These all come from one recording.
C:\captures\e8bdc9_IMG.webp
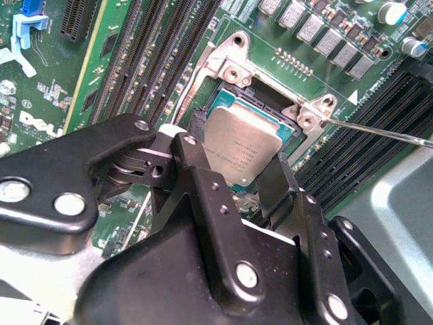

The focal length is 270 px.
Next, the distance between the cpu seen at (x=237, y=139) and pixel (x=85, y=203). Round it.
0.09 metres
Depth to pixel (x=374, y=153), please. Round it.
0.15 metres
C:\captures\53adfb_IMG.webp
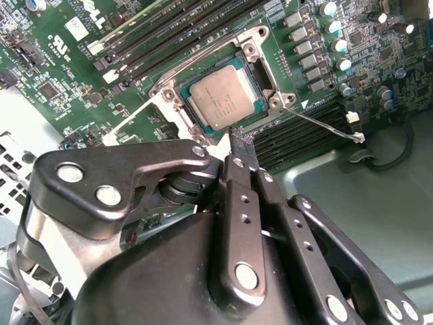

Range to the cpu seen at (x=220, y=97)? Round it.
0.21 metres
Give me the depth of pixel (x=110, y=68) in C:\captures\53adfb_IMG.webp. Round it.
0.20 metres
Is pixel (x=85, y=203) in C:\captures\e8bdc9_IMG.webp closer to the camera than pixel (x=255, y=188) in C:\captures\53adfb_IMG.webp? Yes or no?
Yes
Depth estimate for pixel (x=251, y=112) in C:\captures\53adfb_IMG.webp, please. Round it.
0.21 metres
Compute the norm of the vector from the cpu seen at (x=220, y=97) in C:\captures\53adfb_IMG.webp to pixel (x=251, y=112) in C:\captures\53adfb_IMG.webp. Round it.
0.03 metres
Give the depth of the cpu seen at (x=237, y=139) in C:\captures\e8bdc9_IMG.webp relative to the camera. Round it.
0.14 metres
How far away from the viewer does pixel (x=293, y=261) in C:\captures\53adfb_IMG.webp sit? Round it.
0.08 metres
